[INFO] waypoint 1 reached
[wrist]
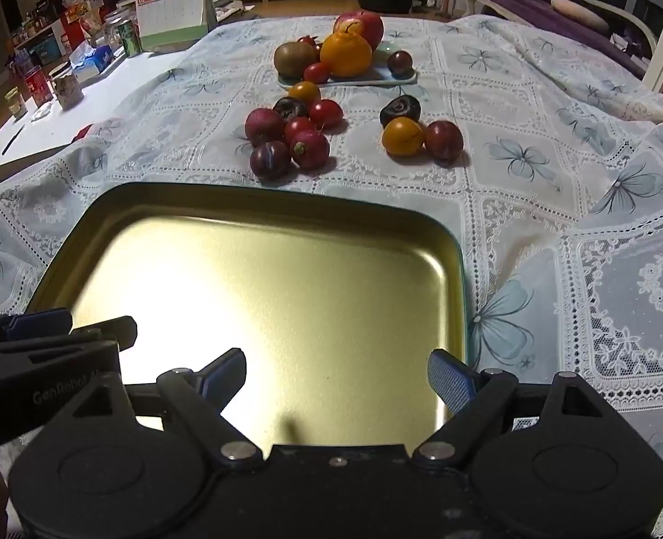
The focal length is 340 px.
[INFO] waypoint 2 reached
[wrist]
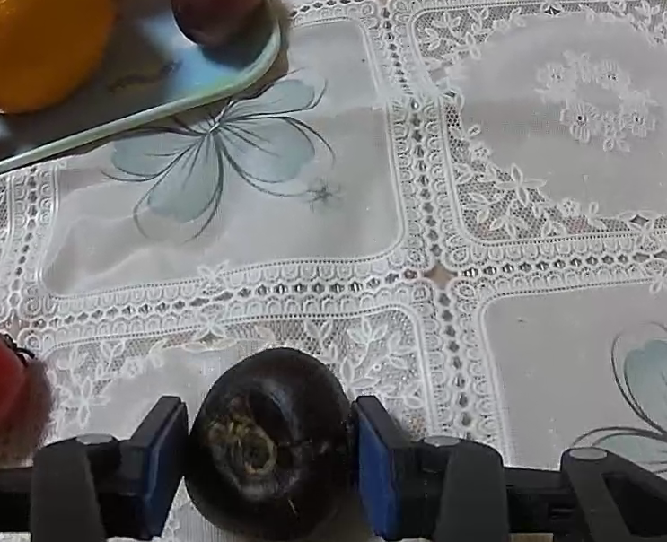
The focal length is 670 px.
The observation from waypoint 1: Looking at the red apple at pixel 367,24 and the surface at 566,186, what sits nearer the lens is the surface at 566,186.
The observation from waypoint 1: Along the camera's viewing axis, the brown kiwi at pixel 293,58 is 391 mm out.
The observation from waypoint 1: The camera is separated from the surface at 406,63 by 398 mm.
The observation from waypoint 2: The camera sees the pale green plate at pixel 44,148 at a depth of 224 mm.
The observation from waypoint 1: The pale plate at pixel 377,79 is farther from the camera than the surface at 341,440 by 232 mm.
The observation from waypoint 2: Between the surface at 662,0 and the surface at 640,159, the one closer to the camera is the surface at 640,159.
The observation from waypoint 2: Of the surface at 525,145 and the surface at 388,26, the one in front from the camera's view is the surface at 525,145.
